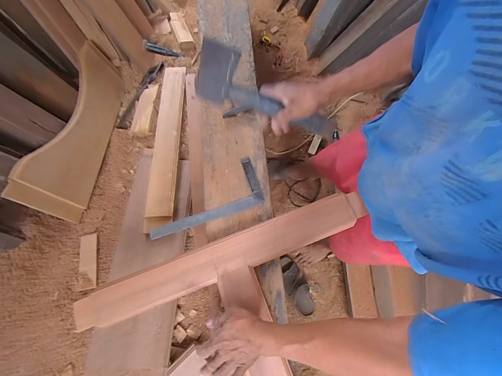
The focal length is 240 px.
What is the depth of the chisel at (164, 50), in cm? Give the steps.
Edge pixels: (143, 41), (183, 56)
Actual size ~ 19.2 cm
Size in pixels = sqrt((183 - 143)**2 + (56 - 41)**2) = 43 px
Depth = focal length * actual size / size in pixels = 240 * 19.2 / 43 = 107.2 cm
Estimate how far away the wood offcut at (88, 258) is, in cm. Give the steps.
Edge pixels: (87, 234), (86, 290)
Actual size ~ 16.2 cm
Size in pixels = sqrt((87 - 86)**2 + (290 - 234)**2) = 56 px
Depth = focal length * actual size / size in pixels = 240 * 16.2 / 56 = 69.4 cm
